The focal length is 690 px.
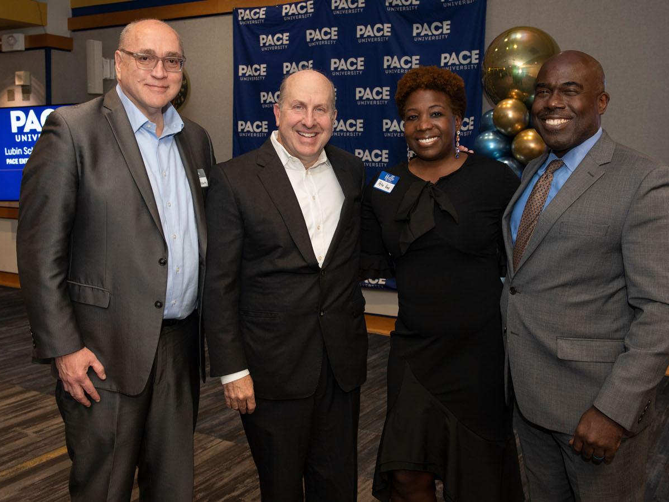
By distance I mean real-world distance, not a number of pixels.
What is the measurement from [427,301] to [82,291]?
1.00 metres

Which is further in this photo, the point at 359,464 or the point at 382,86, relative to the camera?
the point at 382,86

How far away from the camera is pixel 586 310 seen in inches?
64.5

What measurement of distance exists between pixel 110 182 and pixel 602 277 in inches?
51.6

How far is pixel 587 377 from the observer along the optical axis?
165 cm

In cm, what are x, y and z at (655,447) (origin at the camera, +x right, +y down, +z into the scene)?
(163, 99, 349)

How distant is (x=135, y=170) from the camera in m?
1.93

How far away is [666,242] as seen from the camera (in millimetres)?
1512

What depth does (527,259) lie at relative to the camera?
5.67 ft

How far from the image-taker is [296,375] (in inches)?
78.3

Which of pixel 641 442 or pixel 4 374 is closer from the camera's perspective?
pixel 641 442

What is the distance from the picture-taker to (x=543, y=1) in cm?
508

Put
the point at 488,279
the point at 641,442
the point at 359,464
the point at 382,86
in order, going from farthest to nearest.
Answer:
the point at 382,86
the point at 359,464
the point at 488,279
the point at 641,442

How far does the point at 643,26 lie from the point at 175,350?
415 centimetres

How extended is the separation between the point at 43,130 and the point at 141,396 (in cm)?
80

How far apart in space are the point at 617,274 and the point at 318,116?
36.5 inches

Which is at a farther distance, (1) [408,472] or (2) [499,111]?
(2) [499,111]

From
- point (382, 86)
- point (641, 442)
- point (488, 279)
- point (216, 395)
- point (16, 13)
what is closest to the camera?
point (641, 442)

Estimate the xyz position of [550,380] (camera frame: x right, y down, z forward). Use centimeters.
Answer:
(54, 32, 171)

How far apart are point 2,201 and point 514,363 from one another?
277 inches

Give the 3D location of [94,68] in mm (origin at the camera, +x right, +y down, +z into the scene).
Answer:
(-2578, -1961, 7328)

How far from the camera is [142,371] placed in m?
1.94

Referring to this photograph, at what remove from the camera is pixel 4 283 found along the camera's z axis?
26.2 ft
